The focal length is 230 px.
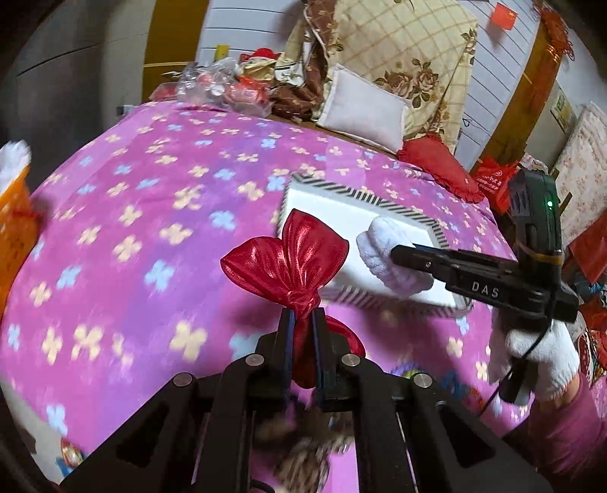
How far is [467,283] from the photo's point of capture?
129 millimetres

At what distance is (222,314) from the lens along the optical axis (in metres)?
0.237

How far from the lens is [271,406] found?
0.061 meters

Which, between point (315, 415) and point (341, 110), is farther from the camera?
point (341, 110)

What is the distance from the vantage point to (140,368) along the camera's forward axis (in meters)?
0.168

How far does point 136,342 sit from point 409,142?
1.166 m

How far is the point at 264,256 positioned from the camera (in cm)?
12.6

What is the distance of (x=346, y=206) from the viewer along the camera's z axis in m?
0.434

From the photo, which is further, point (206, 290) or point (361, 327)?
point (361, 327)

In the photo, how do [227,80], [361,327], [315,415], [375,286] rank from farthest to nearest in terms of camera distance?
[227,80]
[375,286]
[361,327]
[315,415]

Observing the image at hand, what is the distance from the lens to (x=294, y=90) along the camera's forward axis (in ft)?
2.553

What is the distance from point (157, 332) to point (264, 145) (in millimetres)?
482

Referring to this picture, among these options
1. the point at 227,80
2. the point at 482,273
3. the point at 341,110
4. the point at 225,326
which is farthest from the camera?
the point at 341,110

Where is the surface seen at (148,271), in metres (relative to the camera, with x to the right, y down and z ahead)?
(-0.188, 0.020, 0.238)

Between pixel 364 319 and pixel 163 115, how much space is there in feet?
2.306

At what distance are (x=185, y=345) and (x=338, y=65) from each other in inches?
46.99

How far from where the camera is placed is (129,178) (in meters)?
0.327

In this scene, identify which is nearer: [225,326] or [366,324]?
[225,326]

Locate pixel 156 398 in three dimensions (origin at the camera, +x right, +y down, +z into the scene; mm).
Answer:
(-44, 43, 49)

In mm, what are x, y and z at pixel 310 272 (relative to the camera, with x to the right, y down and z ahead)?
(4, 10, 129)

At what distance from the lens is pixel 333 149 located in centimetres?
62.6

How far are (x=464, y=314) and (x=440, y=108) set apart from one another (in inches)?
41.95

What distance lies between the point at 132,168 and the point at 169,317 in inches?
13.16
